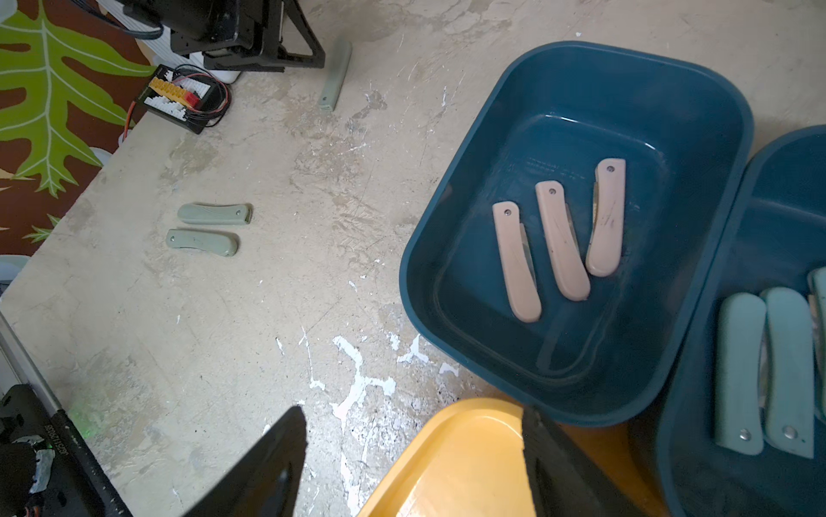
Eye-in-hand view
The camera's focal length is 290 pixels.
What's the along-axis gap between the gripper tips and the blue tray seen at (583, 103)? [centimetres] 22.3
How far sideways must you move the gripper to be aligned with the blue tray seen at (583, 103)? [centimetres] Positive means right. +14.9
